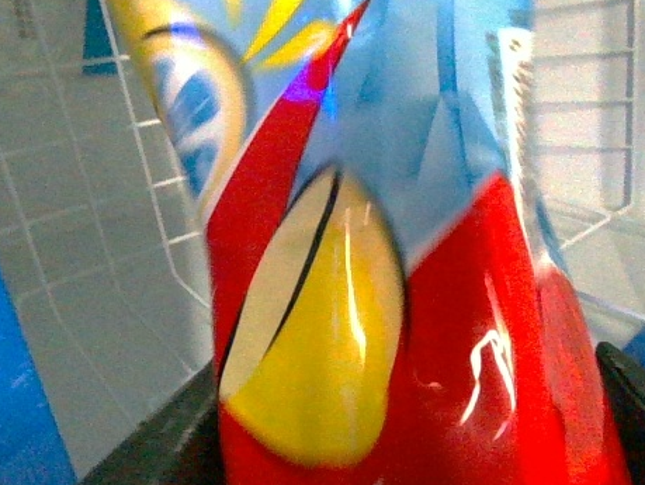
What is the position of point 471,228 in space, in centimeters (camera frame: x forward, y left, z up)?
(6.6, -1.8, 0.2)

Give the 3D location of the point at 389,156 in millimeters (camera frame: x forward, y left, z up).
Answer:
(70, -9, 11)

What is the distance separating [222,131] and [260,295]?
2.3 centimetres

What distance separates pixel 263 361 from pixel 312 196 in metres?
0.022

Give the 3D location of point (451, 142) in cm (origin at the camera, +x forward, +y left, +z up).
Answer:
(6.8, -1.6, 1.2)

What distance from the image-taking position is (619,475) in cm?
7.2

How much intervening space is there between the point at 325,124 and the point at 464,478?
46 millimetres

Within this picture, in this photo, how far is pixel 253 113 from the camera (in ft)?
0.247

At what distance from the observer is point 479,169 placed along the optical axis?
0.220 ft

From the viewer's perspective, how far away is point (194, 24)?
0.077 m

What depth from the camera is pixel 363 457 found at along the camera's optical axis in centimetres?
6.9

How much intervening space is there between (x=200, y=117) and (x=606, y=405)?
0.070 metres

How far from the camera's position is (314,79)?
0.073m

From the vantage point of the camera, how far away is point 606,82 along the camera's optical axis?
18.51 inches

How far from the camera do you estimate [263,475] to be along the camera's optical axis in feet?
0.242

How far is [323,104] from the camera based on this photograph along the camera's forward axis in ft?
0.238

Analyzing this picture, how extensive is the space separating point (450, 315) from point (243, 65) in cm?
4.3
